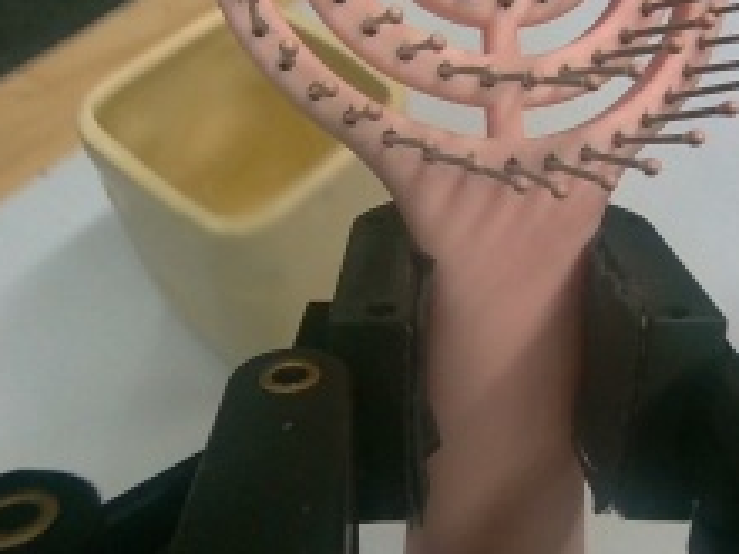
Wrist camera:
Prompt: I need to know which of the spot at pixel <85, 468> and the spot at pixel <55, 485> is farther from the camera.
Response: the spot at pixel <85, 468>

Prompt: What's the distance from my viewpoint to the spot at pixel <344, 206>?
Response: 22.9 cm

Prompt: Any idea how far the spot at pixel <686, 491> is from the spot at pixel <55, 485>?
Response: 6.3 cm

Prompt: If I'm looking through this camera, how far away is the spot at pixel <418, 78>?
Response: 8.4 cm

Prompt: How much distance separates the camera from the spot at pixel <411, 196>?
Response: 8.8 cm

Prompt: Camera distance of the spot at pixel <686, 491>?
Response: 7.8 cm

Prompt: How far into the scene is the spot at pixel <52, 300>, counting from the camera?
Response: 32.6 cm

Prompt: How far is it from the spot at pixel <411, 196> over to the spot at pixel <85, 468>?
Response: 24.1 cm

